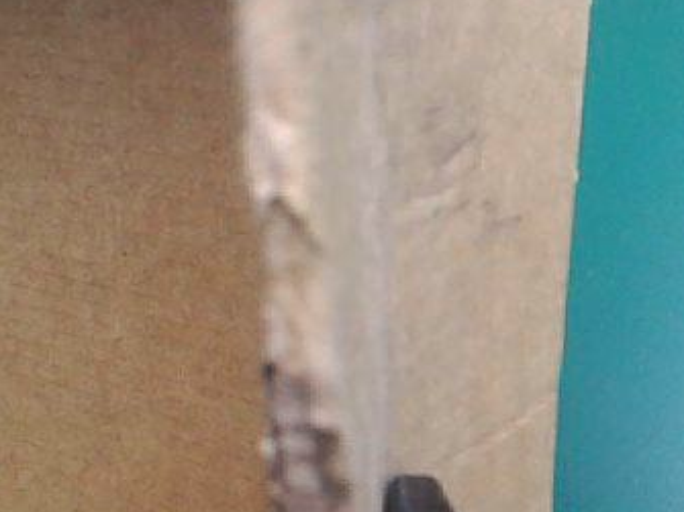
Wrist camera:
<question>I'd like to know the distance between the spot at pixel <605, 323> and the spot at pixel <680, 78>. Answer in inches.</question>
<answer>5.1</answer>
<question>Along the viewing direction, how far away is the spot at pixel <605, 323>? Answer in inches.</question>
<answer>16.8</answer>
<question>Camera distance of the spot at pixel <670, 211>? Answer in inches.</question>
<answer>17.4</answer>
